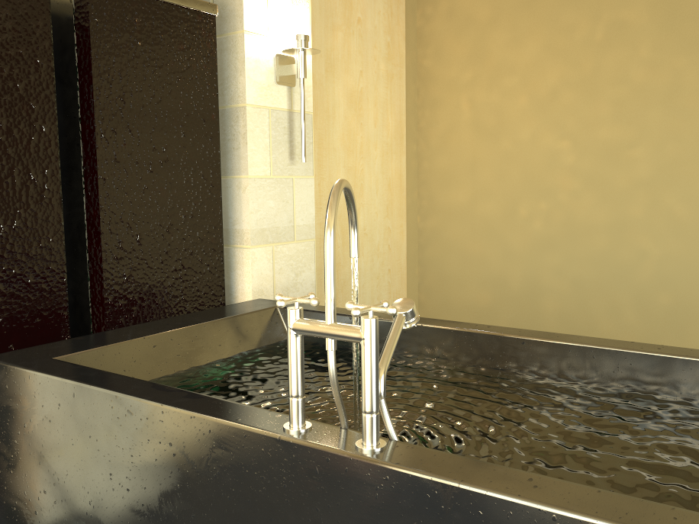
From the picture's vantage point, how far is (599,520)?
2.95ft

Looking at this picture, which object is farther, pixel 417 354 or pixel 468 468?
pixel 417 354

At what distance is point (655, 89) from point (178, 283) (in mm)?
2915

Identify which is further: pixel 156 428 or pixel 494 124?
pixel 494 124

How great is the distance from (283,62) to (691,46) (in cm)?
233

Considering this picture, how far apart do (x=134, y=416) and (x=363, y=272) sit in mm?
2915

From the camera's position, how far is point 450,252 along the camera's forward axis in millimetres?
4743

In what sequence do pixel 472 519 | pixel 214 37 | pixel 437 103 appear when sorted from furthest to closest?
pixel 437 103 → pixel 214 37 → pixel 472 519

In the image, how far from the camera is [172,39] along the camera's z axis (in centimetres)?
261

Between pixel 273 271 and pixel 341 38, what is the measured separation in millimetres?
1644

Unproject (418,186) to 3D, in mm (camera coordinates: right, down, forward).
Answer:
(495, -542, 4836)

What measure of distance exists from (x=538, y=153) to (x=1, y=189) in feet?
10.5

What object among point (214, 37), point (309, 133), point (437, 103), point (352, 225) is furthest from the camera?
point (437, 103)

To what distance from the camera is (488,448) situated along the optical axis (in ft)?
4.68

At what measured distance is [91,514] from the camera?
1604 millimetres

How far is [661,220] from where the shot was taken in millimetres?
3915

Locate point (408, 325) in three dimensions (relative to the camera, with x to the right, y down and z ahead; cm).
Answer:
(12, 12, 132)

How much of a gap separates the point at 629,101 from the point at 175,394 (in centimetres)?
343

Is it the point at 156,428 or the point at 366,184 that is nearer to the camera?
the point at 156,428

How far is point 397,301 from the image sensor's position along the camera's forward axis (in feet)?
4.35

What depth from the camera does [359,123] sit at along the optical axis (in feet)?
13.8

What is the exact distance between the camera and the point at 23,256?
7.17 feet

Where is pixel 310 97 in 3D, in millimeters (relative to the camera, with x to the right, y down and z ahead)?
(-187, -800, 3282)
